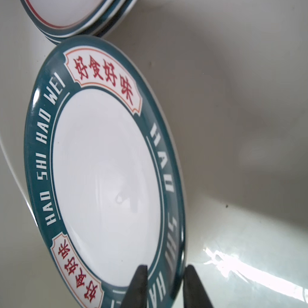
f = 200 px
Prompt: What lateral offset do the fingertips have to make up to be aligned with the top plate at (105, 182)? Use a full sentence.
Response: The arm's lateral step to align the jaws with the top plate at (105, 182) is 0.042 m left.

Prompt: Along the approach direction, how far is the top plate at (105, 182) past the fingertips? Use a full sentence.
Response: Measured along the approach axis, the fingertips are short of the top plate at (105, 182) by 0.066 m.

